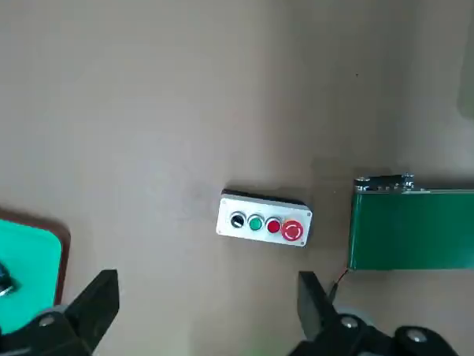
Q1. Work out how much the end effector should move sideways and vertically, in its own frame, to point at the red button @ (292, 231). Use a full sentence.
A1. The sideways and vertical offset from the gripper's axis to the red button @ (292, 231) is 0.119 m right and 0.095 m down.

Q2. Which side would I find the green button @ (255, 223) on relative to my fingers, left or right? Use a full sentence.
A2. Compared with the jaws, the green button @ (255, 223) is off to the right.

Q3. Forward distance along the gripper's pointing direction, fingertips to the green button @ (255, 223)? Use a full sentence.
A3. Counting only the direction the gripper points, the green button @ (255, 223) is ahead of the jaw tips by 0.391 m.

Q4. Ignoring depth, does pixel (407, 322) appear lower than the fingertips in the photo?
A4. Yes.

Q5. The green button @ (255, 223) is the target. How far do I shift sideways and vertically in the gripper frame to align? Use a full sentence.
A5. The in-plane displacement from the gripper axis to the green button @ (255, 223) amounts to 0.054 m right and 0.083 m down.

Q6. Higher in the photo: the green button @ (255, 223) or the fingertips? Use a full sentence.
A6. In the photo, the green button @ (255, 223) appears higher than the fingertips.

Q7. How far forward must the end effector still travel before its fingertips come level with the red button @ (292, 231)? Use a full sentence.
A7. Along the tool axis, the red button @ (292, 231) sits beyond the tool tip by 0.381 m.

